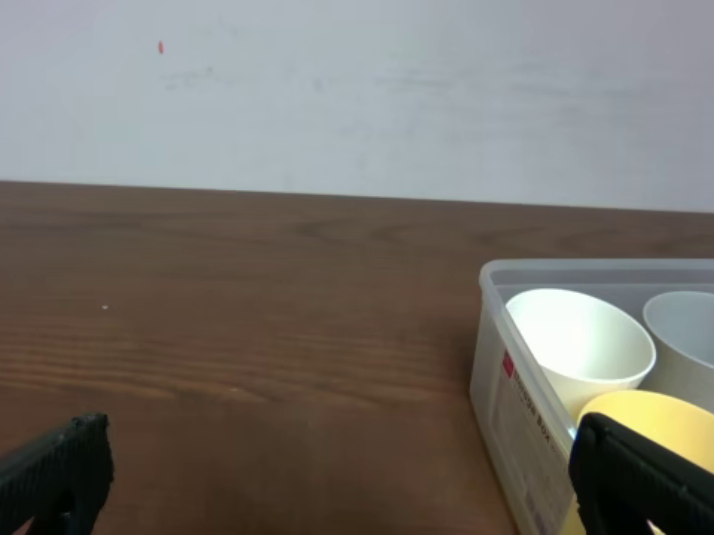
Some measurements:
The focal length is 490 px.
the yellow bowl @ (680, 425) forward offset from the gripper tips along the approach axis	9.4cm.
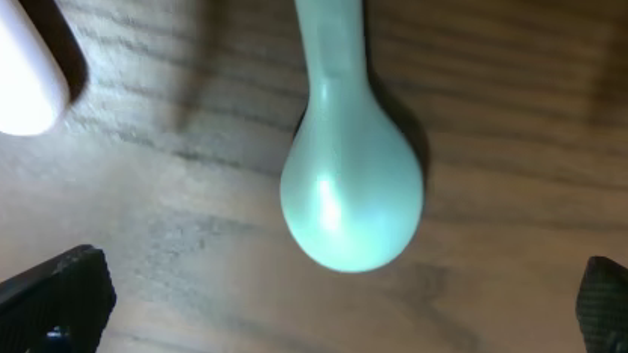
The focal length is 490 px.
the pale green spoon @ (352, 172) forward offset from the gripper tips along the approach axis	2.6cm.
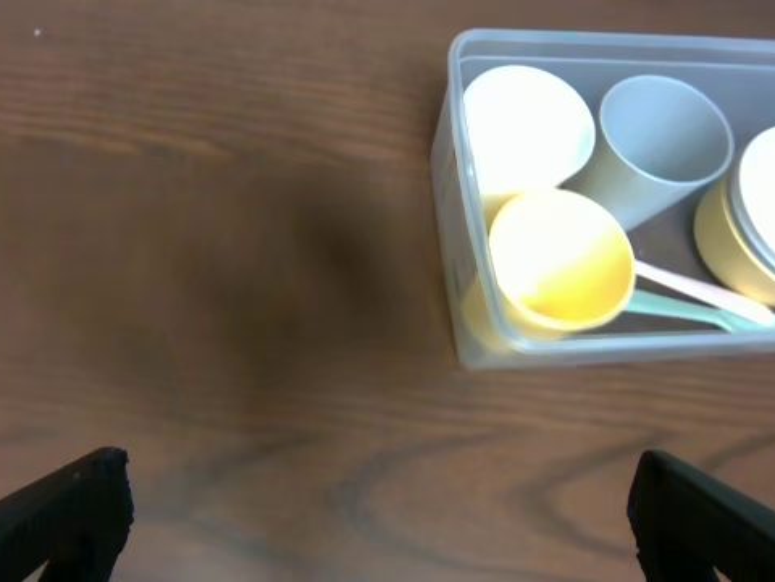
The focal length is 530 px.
the yellow bowl @ (737, 267) forward offset from the gripper tips along the approach axis	24.2cm.
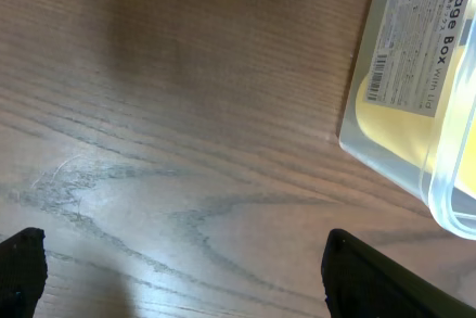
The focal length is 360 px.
the container @ (433, 126) forward offset from the gripper tips along the approach axis	5.0cm.
